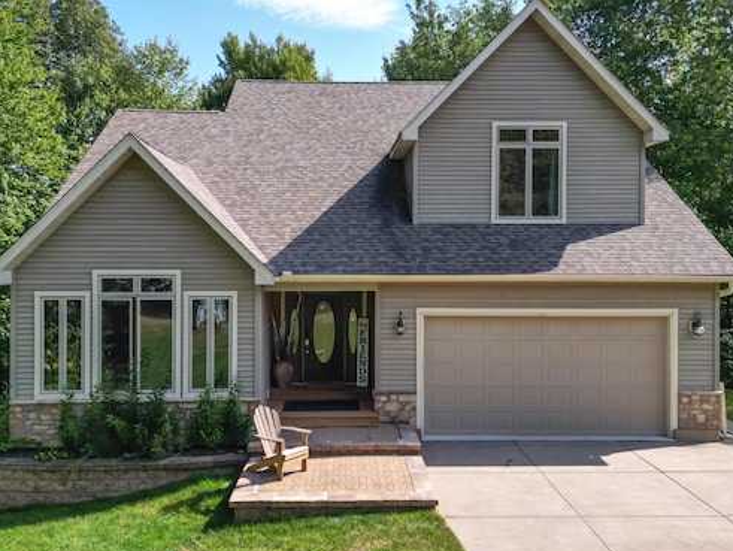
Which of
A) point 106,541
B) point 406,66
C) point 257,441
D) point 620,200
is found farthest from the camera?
point 406,66

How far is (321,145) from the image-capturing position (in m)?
13.5

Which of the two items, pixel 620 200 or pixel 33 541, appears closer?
pixel 33 541

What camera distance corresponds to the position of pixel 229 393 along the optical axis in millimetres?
9545

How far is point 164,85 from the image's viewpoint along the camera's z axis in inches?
1163

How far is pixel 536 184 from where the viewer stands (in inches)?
444

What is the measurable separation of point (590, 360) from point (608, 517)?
3895 millimetres

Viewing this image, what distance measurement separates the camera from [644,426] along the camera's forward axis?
1087 cm

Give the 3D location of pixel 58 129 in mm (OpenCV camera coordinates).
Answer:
(-11591, -5517, 21885)

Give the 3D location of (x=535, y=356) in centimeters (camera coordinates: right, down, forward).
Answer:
(307, 146, 1081)

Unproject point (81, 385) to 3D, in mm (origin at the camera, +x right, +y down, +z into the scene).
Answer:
(-4531, 1752, 9331)

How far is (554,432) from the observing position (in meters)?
10.9

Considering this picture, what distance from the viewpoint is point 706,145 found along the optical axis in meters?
17.3

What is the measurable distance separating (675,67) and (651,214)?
11.0m

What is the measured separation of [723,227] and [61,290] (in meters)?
18.0

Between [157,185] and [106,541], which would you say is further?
[157,185]

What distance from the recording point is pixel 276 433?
28.6ft

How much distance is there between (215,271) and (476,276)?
4403 millimetres

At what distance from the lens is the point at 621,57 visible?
20.2 m

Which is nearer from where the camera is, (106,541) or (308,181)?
(106,541)

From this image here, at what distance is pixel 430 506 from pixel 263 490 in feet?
7.01

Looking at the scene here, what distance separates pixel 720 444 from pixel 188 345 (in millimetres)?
9360

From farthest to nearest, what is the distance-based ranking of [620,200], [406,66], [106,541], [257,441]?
1. [406,66]
2. [620,200]
3. [257,441]
4. [106,541]
